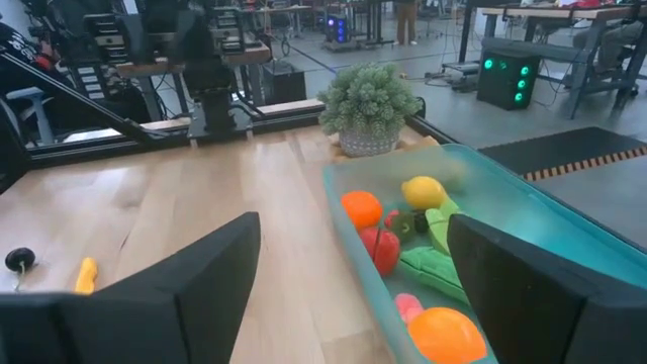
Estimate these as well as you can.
Question: If the gripper moved left, as seen from its wrist camera, would that carry it toward the lemon?
Answer: No

Question: Someone who gets it wrong says the lemon is on which side of the gripper in the camera view, right or left?
Answer: Left

